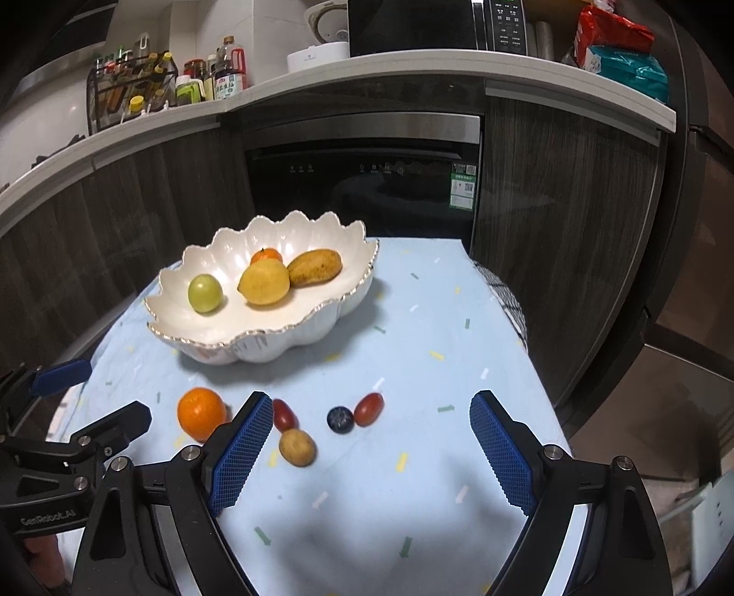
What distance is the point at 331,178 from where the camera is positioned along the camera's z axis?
556mm

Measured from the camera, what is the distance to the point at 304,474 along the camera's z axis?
177 millimetres

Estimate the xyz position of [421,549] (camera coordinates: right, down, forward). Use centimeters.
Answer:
(3.1, 14.6, 12.9)

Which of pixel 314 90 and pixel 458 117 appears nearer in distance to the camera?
pixel 458 117

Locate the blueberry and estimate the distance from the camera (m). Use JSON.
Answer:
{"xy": [340, 419], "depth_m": 0.204}

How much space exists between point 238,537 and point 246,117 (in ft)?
2.652

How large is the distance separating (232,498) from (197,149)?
0.766m

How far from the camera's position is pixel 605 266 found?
0.375 m

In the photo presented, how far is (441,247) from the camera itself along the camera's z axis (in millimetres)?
427

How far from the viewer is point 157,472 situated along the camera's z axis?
5.7 cm

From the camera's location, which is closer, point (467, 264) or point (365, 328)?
point (365, 328)

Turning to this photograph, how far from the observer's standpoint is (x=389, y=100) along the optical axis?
0.397 m

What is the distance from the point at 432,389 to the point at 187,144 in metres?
0.743

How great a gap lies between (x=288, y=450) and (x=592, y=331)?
59.1 centimetres

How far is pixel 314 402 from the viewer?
0.229 metres

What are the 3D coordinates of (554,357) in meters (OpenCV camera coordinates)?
(0.415, 0.095, 0.540)

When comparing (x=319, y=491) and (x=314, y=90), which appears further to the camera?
(x=314, y=90)

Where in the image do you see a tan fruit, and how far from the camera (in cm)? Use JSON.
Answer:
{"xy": [297, 447], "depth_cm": 17.7}

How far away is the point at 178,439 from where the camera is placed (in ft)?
0.626
